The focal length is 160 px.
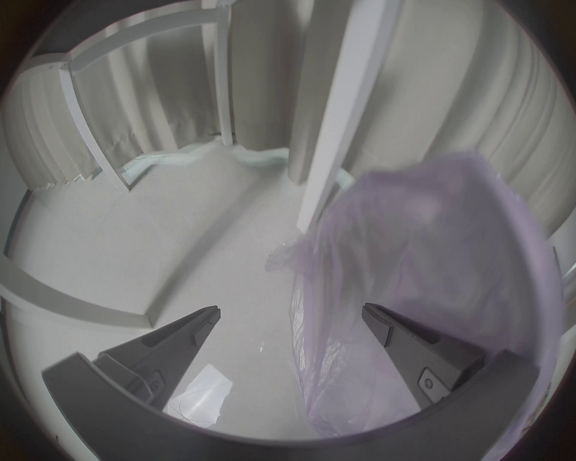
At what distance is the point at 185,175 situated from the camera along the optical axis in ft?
1.157

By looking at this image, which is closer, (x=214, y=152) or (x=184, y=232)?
(x=184, y=232)

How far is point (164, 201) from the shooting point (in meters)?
0.305

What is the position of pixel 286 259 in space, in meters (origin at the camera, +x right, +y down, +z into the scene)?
(0.000, 0.049, 0.264)

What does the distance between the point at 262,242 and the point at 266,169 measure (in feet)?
0.685

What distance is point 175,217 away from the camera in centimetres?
28.7

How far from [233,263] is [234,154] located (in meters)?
0.323

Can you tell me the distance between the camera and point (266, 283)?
24.1cm

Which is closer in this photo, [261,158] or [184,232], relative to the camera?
[184,232]

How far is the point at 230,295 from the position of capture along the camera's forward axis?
0.741 feet

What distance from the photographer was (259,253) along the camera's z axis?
10.47 inches

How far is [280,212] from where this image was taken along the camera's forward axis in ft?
1.033

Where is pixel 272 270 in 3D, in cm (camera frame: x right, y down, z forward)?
(-2.3, 6.5, 25.2)

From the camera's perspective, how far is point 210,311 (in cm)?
8.1

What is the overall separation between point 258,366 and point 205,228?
25.3 centimetres

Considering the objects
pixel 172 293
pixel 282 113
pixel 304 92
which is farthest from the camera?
pixel 282 113

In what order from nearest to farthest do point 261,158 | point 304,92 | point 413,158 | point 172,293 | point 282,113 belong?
point 304,92 → point 172,293 → point 413,158 → point 282,113 → point 261,158

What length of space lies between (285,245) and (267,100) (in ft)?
1.011

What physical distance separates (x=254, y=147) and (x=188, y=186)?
19.3 cm

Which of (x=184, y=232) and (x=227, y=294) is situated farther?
(x=184, y=232)

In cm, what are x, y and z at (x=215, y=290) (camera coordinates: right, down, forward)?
(-11.5, 9.5, 22.7)

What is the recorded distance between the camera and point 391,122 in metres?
0.226

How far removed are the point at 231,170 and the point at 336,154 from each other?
305mm
